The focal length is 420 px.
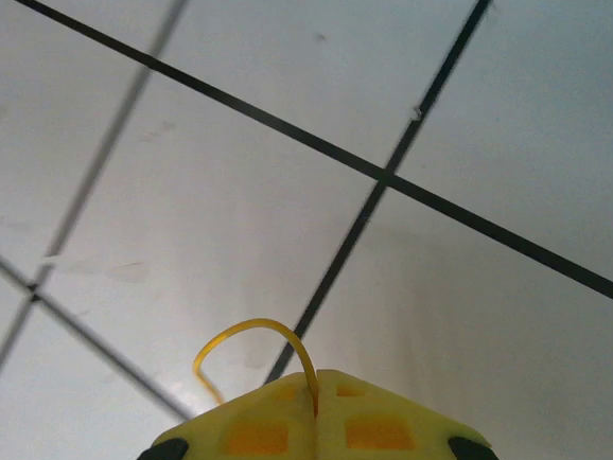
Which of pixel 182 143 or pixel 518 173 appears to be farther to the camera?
pixel 182 143

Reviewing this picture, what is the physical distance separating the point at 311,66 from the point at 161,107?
0.188 feet

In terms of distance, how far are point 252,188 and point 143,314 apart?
0.195 feet

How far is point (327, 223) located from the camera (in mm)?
131

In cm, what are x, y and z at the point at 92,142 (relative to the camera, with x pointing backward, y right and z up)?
(-16.1, -8.2, 3.4)

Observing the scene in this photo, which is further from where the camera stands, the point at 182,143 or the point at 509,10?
the point at 182,143

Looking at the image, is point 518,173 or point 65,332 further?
point 65,332

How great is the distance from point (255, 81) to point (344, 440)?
11.8 cm

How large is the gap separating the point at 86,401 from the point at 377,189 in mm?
128

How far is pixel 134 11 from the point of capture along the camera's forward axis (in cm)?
16.2

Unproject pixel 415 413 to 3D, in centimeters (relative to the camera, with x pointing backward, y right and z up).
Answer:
(-7.0, 1.8, -3.1)

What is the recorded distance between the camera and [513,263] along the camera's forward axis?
114 mm

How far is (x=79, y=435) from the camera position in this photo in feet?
0.490

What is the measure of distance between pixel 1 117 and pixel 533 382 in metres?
0.220

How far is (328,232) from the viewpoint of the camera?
0.427 ft

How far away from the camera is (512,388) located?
111mm

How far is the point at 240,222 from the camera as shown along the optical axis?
13.9 centimetres

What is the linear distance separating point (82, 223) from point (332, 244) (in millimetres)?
98

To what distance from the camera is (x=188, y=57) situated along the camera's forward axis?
152mm

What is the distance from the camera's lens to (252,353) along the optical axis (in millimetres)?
133

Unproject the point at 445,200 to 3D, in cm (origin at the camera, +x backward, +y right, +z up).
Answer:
(-12.1, 4.0, 0.8)
